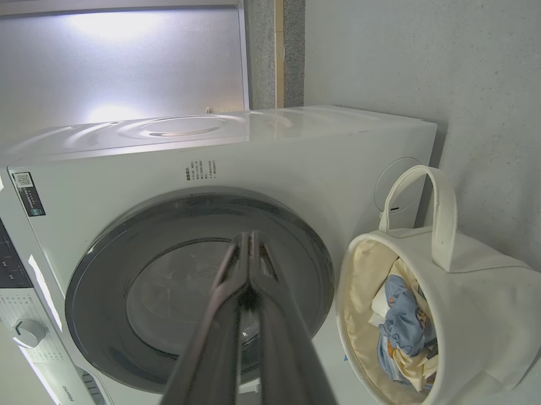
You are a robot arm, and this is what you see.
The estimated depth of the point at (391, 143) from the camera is 46 cm.
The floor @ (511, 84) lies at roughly 42 cm from the camera.
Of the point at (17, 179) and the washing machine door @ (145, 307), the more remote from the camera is the washing machine door @ (145, 307).
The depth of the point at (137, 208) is 41 cm.
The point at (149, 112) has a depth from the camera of 118 cm.
